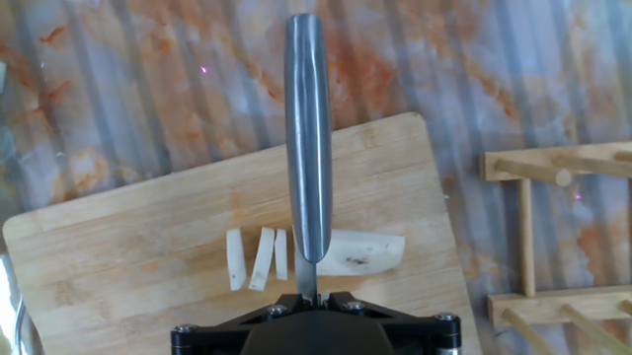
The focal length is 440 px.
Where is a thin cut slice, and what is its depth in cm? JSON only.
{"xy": [235, 257], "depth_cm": 31.8}
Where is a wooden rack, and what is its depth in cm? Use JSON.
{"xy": [580, 306], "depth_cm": 34.3}
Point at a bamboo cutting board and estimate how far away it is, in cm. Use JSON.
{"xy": [117, 251], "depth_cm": 34.6}
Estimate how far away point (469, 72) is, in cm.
34.3
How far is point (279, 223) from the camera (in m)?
0.340
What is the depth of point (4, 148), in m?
0.359
